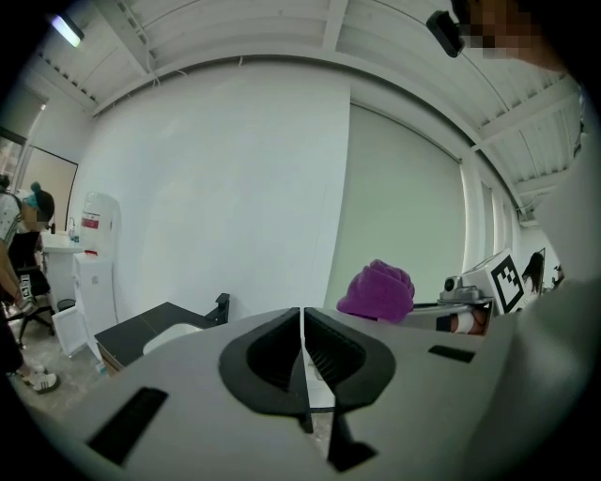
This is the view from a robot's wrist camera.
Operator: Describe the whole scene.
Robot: A wide fisheye lens looks out over a gripper with black jaws into a bright room with white walls and exposed ceiling beams. A purple item sits beyond the jaws, with a black-and-white square pattern to its right. On the left a person stands near a white water dispenser, and part of another person's blurred face shows at the top right.
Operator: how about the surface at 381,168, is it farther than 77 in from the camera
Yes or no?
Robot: No
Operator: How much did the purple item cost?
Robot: The photo gives no sign of its price, so I can't tell.
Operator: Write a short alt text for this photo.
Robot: A fisheye view past a black-tipped gripper into a white-walled room with people and equipment.
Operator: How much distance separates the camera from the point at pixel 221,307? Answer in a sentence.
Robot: The camera sees the point at pixel 221,307 at a depth of 23.2 in.
